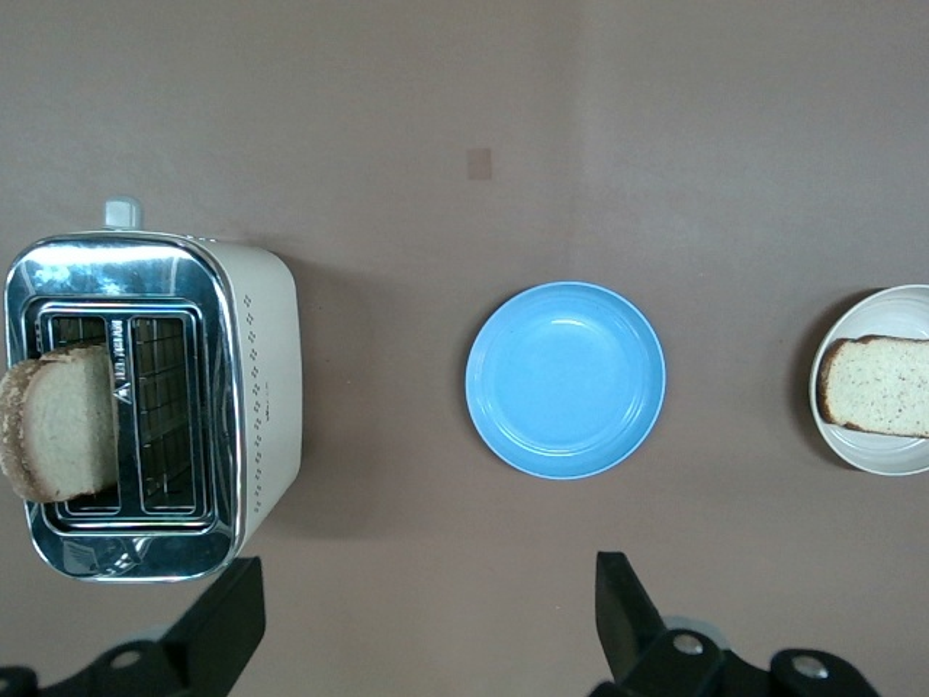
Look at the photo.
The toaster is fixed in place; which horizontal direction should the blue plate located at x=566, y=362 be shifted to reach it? left
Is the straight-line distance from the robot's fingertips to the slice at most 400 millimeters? yes
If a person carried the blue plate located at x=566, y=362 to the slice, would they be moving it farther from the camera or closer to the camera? closer
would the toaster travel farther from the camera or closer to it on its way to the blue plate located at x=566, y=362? farther
